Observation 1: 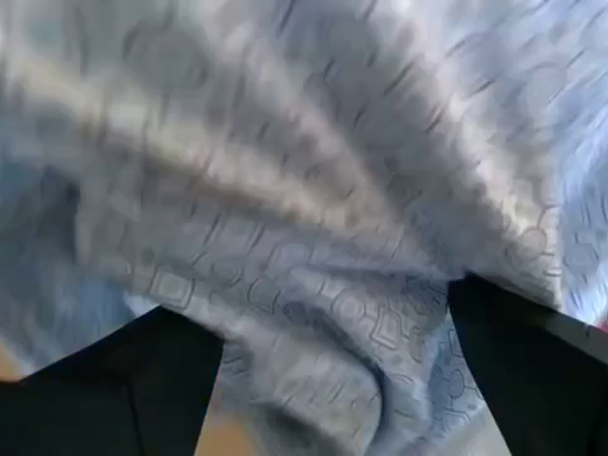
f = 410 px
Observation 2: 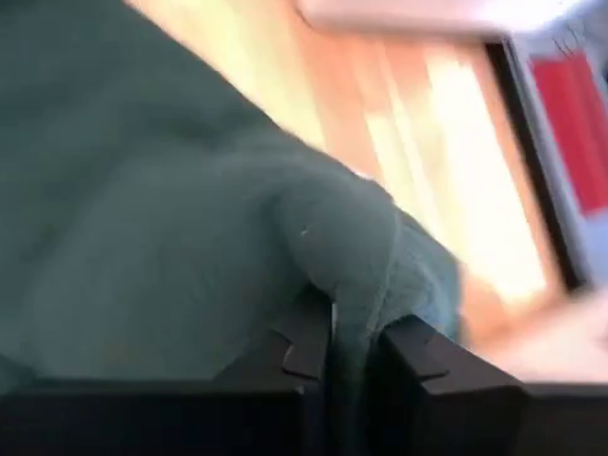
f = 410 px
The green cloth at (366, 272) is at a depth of 85 mm.
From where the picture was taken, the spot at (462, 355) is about 64 mm away.
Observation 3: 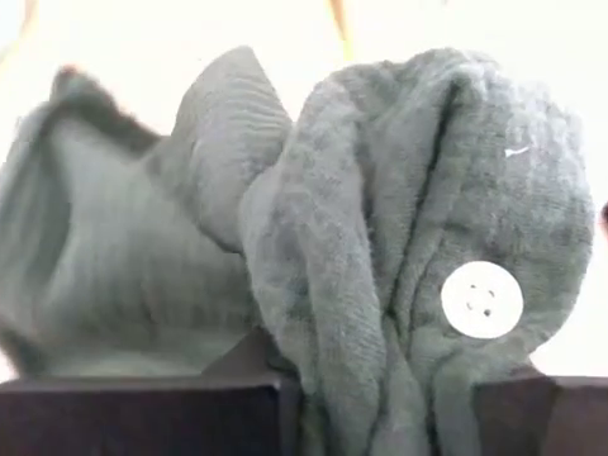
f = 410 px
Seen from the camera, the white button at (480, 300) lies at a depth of 68 mm.
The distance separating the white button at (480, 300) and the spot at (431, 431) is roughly 22 mm.
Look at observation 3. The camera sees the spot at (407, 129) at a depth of 74 mm.
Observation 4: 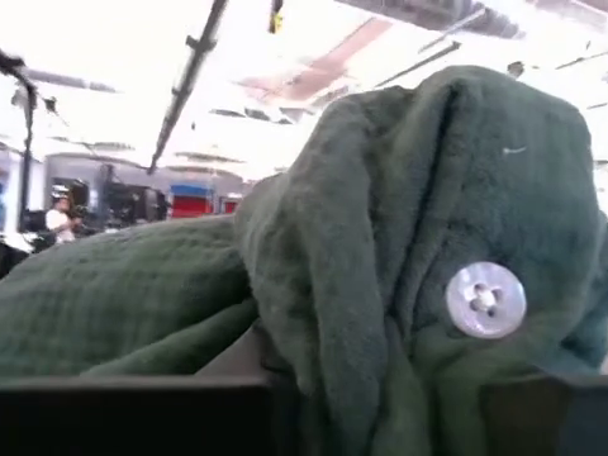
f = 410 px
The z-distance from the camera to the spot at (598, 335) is 80 mm.
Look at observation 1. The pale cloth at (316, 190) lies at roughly 77 mm from the camera.
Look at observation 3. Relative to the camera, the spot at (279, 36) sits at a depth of 313 mm.
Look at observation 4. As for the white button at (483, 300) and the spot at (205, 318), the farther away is the spot at (205, 318).
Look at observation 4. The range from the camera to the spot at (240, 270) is 98 mm.
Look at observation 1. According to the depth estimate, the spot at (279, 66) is 67 mm from the camera.
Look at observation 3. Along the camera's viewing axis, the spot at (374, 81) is 80 mm out.
